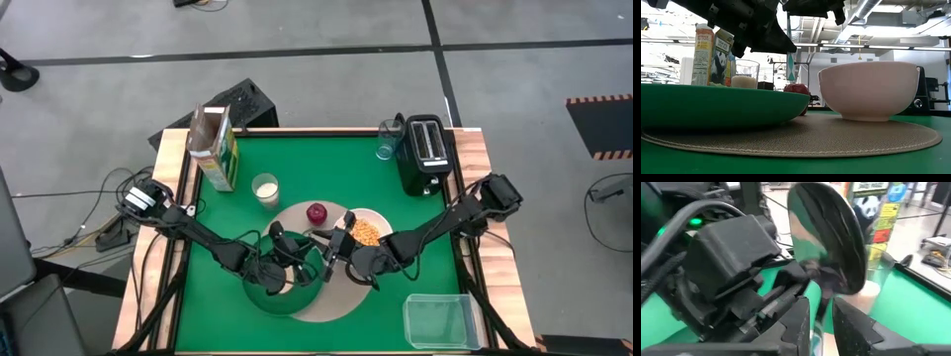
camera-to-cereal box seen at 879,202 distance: 42.0 centimeters
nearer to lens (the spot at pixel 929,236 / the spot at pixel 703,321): The spot at pixel 703,321
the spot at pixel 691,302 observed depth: 13.6 centimeters
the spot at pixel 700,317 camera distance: 13.3 centimeters
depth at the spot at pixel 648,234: 13.5 centimeters
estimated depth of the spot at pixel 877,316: 39.7 centimeters
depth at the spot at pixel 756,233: 13.1 centimeters
